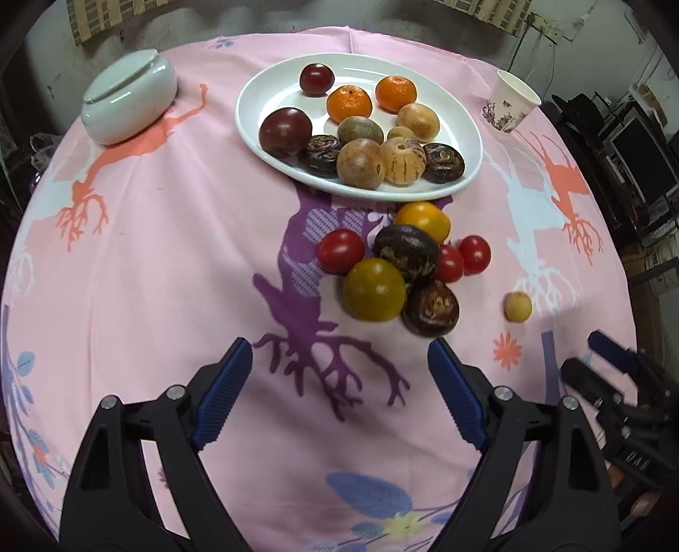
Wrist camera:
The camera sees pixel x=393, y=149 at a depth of 188 mm.
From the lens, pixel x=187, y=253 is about 173 mm away.
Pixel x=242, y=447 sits 135 mm from the camera.
